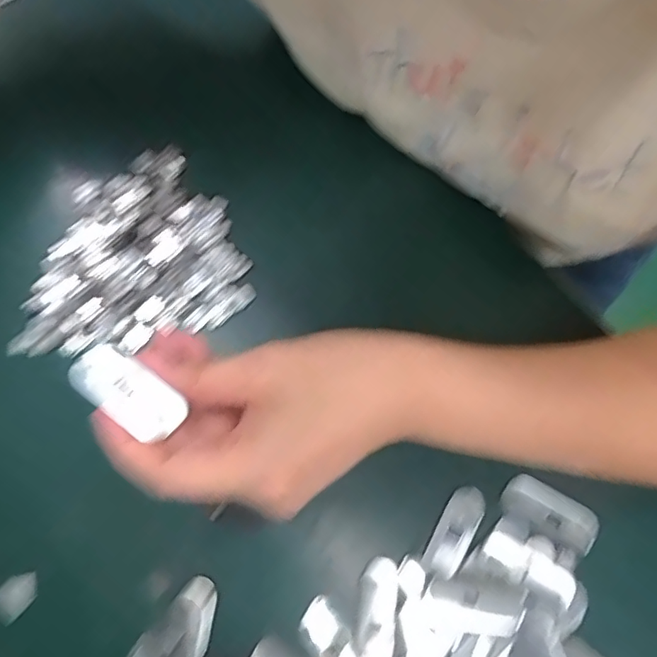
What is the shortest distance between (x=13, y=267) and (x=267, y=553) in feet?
0.744

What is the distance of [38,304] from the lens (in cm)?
30.7

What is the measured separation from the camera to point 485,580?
275 millimetres

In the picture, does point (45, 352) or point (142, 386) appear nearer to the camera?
point (142, 386)

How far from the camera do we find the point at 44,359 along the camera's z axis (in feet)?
0.981

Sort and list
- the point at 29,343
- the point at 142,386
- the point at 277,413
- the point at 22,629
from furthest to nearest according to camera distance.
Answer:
the point at 29,343 > the point at 22,629 > the point at 142,386 > the point at 277,413

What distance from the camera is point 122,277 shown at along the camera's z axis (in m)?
0.310

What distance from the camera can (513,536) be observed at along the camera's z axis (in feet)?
0.926

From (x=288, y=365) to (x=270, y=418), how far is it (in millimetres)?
25

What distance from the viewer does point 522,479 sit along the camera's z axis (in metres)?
0.291

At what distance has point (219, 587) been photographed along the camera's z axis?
0.907 feet

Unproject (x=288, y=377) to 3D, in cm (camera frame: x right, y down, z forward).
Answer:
(-1.6, 2.0, 21.7)

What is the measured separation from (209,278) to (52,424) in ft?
0.380

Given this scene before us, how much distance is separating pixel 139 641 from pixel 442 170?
0.974 feet

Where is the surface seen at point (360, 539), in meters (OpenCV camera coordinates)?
(0.017, 0.110, 0.285)

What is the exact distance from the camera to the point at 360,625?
27.0cm

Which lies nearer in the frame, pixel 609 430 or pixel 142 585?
pixel 609 430

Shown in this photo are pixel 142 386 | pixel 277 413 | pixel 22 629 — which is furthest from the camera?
pixel 22 629

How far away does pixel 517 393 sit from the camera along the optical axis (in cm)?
23.1

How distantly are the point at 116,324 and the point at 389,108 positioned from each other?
0.196 metres

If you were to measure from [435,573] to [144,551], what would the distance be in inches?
5.87

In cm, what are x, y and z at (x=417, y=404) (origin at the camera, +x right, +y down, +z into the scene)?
(3.7, 3.2, 22.8)

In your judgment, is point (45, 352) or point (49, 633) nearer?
point (49, 633)
